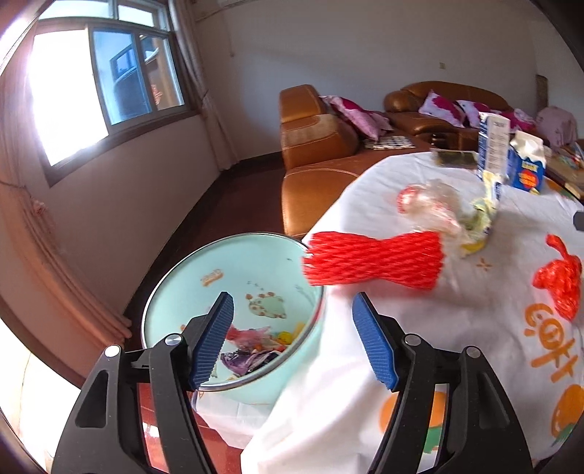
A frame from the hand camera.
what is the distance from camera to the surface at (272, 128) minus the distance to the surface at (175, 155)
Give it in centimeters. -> The surface at (272, 128) is 84cm farther back.
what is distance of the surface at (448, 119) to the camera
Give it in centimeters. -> 154cm or so.
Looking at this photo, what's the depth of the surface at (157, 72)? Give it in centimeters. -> It's about 139cm away.
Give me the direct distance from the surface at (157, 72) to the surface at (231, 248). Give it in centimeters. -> 225cm
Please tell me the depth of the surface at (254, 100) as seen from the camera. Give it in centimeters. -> 222cm, roughly.
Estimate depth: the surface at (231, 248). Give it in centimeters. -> About 32cm from the camera.
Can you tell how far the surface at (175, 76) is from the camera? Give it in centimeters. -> Around 161cm.
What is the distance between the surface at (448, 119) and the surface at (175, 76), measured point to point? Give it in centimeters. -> Somewhere around 274cm.
